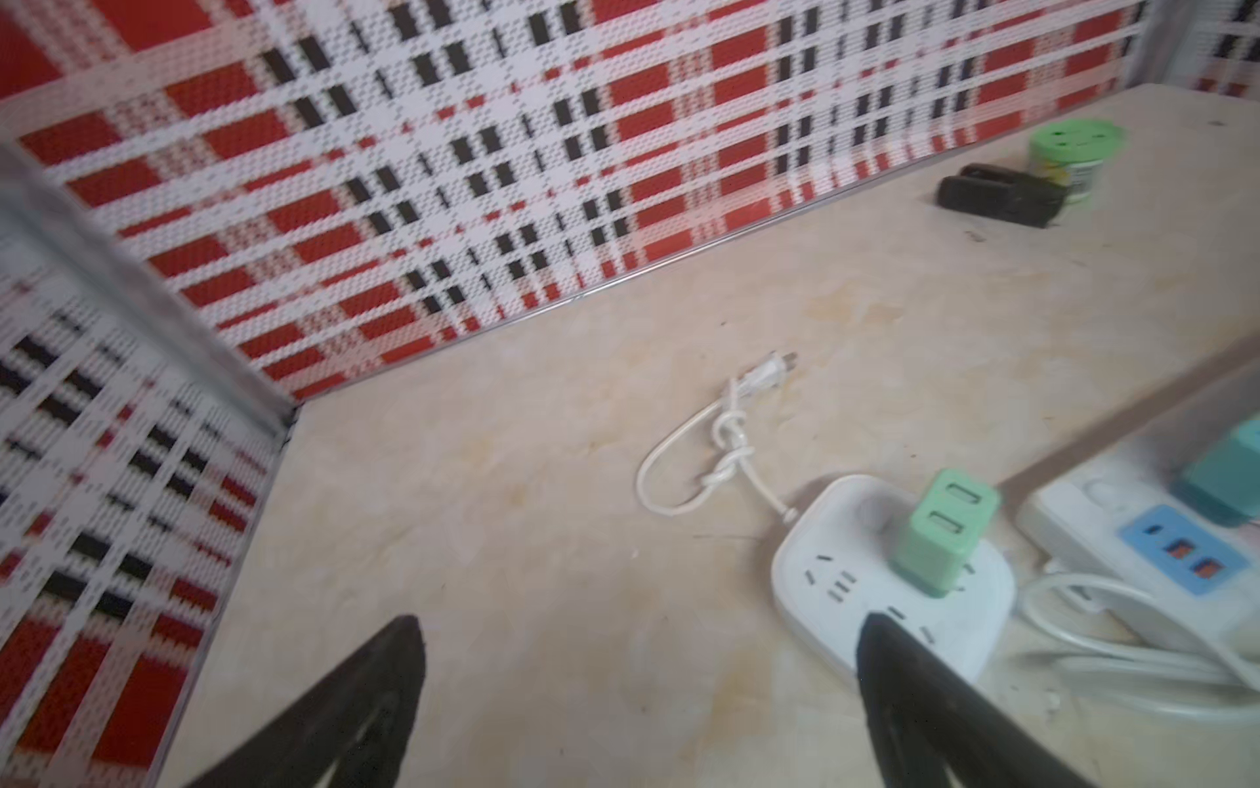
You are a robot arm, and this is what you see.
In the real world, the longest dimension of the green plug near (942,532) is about 56 mm.
